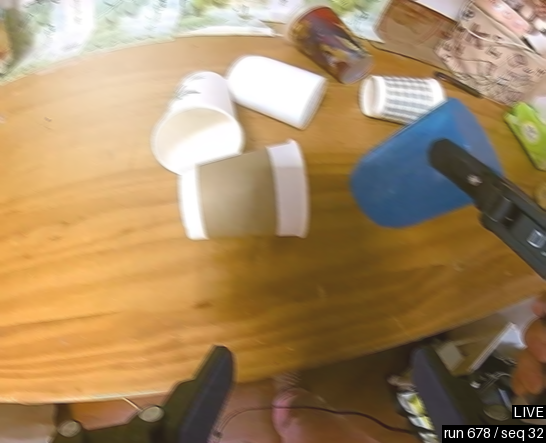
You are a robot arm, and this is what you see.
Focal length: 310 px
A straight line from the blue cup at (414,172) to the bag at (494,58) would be 490 millimeters long.
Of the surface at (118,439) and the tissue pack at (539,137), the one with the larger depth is the tissue pack at (539,137).
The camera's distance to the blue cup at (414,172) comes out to 173 millimeters.
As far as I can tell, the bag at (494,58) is 407 millimeters from the camera.
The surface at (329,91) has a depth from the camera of 364 millimeters.
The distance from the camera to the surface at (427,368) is 82 millimeters.
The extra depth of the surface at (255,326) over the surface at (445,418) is 146 millimeters.
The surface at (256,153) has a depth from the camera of 206 millimeters.
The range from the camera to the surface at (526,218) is 84 millimeters.
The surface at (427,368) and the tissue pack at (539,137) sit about 580 millimeters from each other.
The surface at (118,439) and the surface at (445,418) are 97 millimeters apart.
